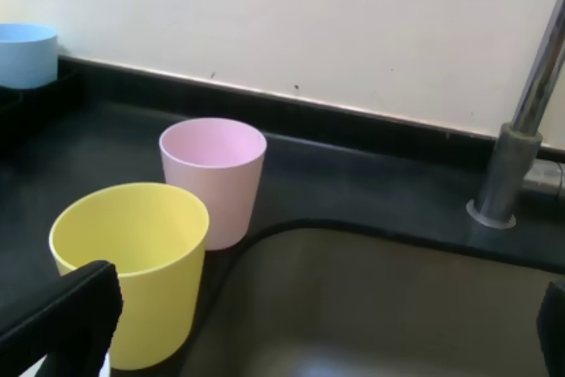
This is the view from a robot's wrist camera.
<question>For the yellow cup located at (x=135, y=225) to reach the faucet, which depth direction relative to the camera is needed: farther or closer? Format: JSON</question>
<answer>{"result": "farther"}</answer>
<question>Horizontal position check: is the faucet right or left of the yellow cup in the image? Format: JSON</question>
<answer>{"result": "right"}</answer>
